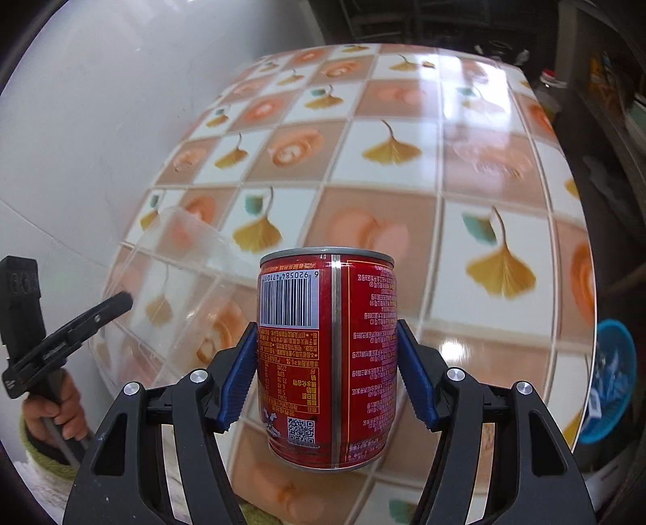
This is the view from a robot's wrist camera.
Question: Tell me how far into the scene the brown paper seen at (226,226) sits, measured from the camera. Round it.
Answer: I can't see the brown paper here.

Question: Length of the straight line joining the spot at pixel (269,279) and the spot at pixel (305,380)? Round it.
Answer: 0.04 m

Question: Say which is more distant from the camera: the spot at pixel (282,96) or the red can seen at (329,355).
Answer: the spot at pixel (282,96)

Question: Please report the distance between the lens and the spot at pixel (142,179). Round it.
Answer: 0.35 m

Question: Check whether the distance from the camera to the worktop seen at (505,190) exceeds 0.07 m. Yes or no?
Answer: yes

